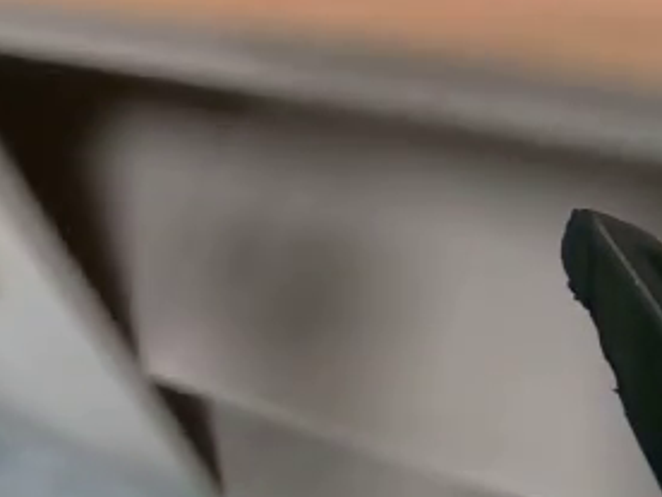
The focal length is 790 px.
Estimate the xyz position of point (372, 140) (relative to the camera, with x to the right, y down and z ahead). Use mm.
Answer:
(29, -80, 592)

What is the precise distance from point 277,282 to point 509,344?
6.04 inches

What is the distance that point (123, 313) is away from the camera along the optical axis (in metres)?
0.52

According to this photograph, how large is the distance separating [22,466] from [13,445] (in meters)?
0.03

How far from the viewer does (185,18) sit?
0.16 meters

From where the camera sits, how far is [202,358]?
50.6cm

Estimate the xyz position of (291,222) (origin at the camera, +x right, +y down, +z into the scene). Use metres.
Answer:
(-0.029, -0.019, 0.558)

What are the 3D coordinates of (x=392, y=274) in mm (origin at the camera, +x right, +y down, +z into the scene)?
(39, 18, 529)

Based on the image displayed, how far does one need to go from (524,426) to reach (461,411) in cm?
3.5

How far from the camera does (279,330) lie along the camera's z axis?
51.3 cm

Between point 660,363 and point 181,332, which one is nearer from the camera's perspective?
point 660,363

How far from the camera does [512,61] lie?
0.15m

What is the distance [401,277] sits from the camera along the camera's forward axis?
527 millimetres

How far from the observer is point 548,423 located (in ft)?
1.52

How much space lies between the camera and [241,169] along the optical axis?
0.58 metres

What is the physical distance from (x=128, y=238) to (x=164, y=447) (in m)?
0.17

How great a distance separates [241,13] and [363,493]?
607 millimetres

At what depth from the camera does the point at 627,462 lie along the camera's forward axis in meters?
0.44

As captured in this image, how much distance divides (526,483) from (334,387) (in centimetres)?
12.0
